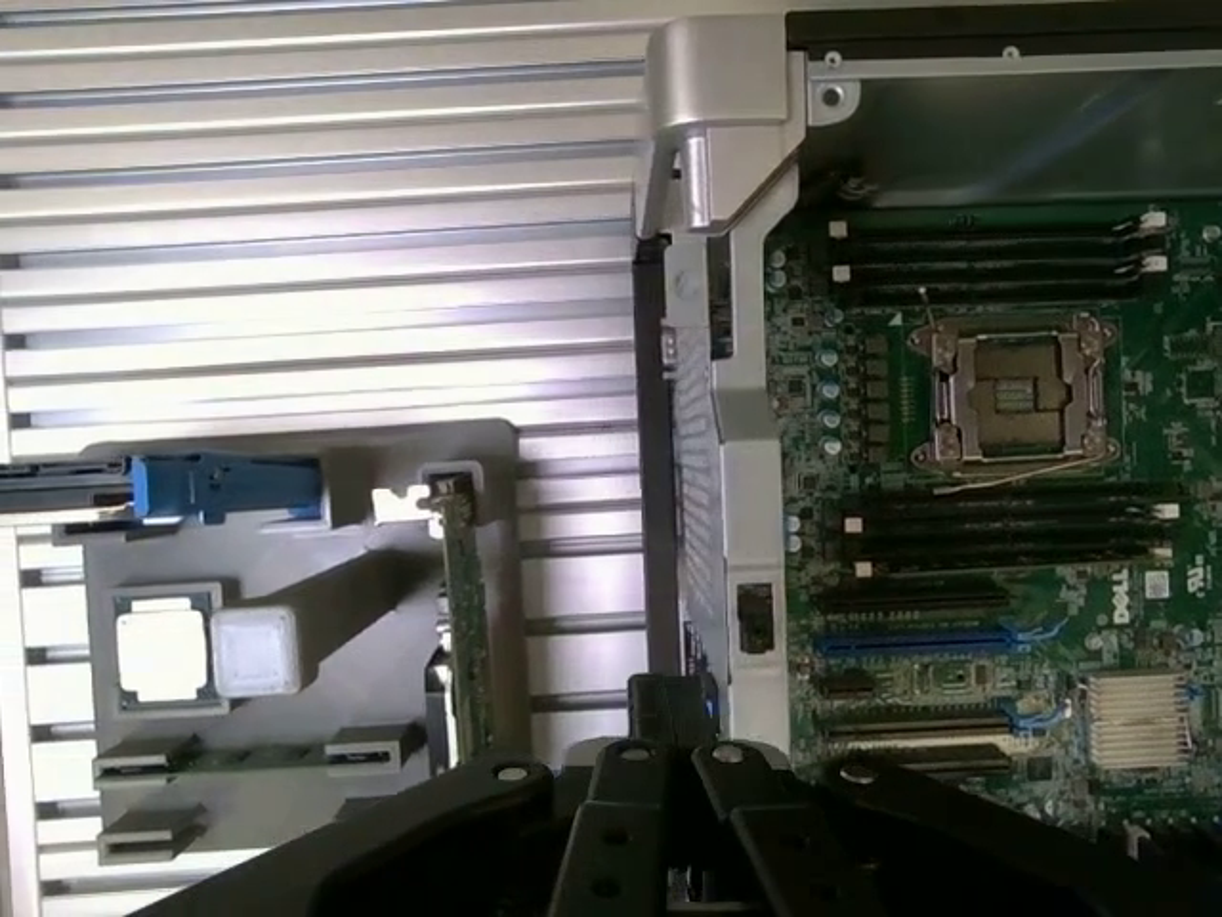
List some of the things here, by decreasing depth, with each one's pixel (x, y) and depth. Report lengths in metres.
1. open computer chassis: [930, 304]; 0.357 m
2. silver heat sink: [1138, 721]; 0.357 m
3. green expansion card: [1003, 461]; 0.355 m
4. white plastic cap: [1154, 218]; 0.340 m
5. green expansion card: [453, 499]; 0.313 m
6. white plastic cap: [256, 652]; 0.235 m

